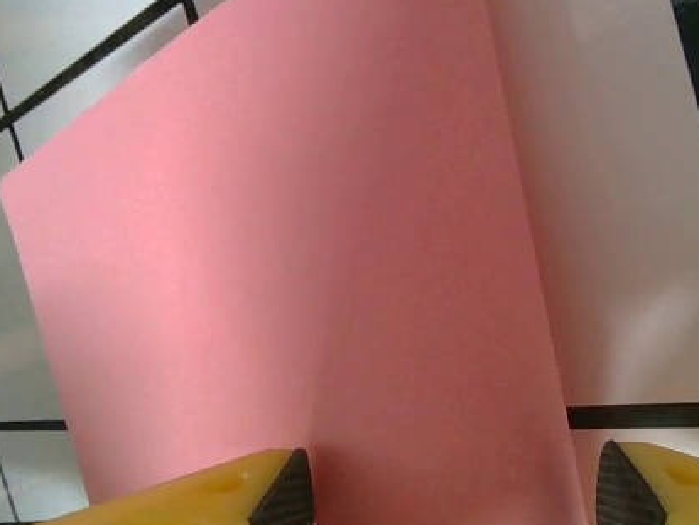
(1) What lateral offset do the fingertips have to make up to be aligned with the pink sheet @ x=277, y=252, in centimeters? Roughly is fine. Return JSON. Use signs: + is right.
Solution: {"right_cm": -3}
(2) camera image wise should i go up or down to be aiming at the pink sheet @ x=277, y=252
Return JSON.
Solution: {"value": "up"}
